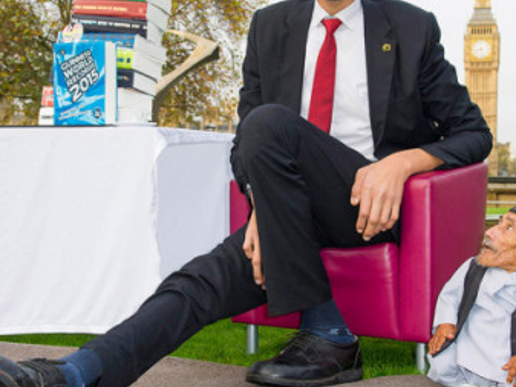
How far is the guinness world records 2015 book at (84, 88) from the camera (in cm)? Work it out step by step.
Edge pixels: (84, 40), (84, 125)
Actual size ≈ 34.9 cm
Size in pixels = 125 - 40 = 85 px
Focal length ≈ 800 px
Depth = focal length * actual size / size in pixels = 800 * 34.9 / 85 = 328.5 cm
